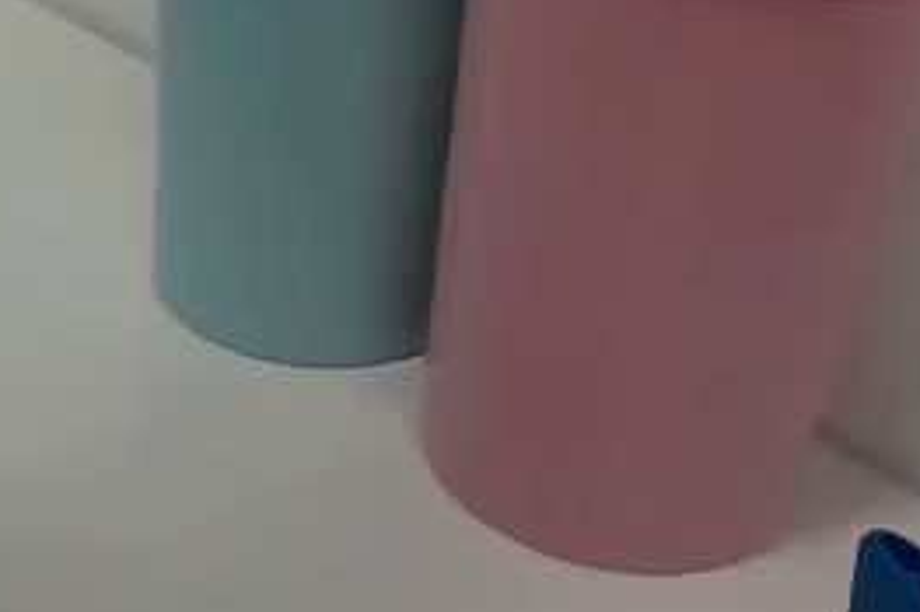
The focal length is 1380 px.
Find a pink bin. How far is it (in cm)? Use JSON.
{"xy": [676, 155], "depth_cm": 41.4}
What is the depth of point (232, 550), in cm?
48.2
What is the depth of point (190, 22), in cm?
54.9
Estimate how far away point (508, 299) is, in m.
0.468
